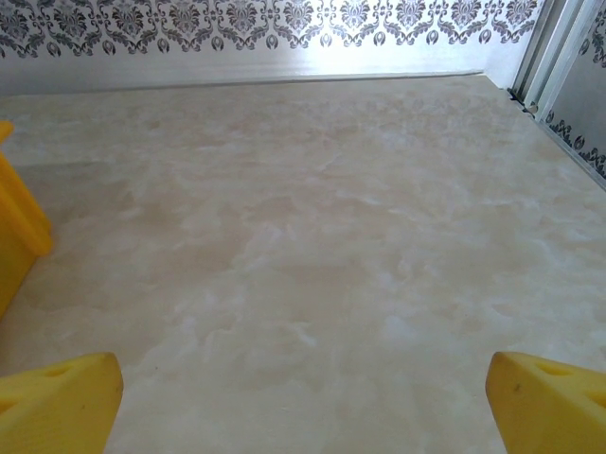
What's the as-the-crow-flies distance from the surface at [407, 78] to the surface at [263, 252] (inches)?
12.0 inches
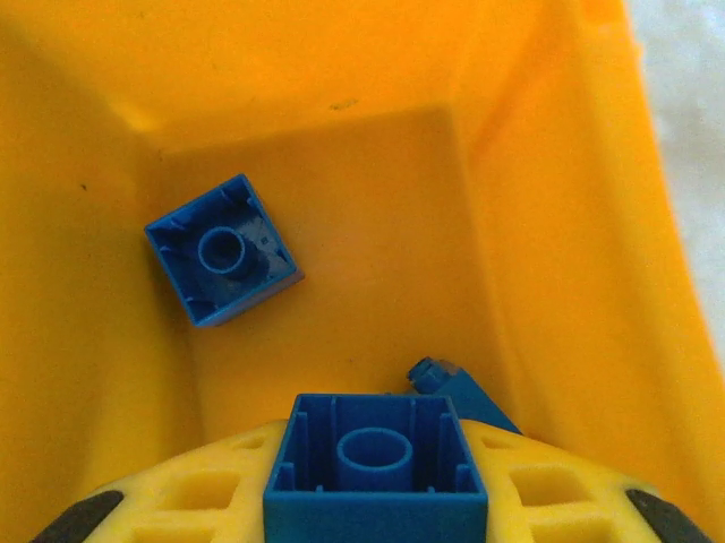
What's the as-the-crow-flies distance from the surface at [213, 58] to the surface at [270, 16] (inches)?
0.8 inches
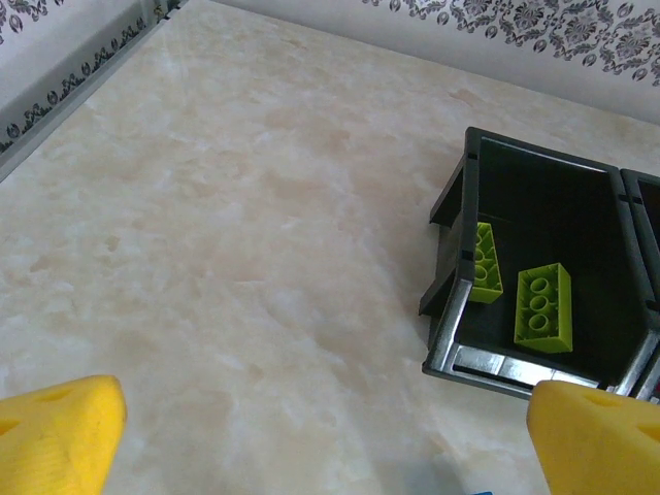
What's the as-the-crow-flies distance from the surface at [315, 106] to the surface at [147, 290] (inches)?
10.0 inches
